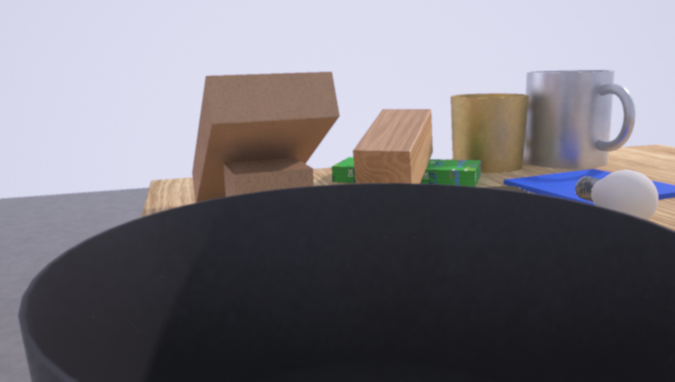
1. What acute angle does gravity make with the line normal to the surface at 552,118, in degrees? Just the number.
90
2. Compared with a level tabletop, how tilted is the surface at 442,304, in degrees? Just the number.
82
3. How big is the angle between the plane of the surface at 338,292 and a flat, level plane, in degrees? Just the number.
82
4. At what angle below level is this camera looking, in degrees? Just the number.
12
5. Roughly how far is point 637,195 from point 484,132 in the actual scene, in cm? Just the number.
21.8
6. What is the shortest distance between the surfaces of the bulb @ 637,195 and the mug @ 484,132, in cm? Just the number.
15.7
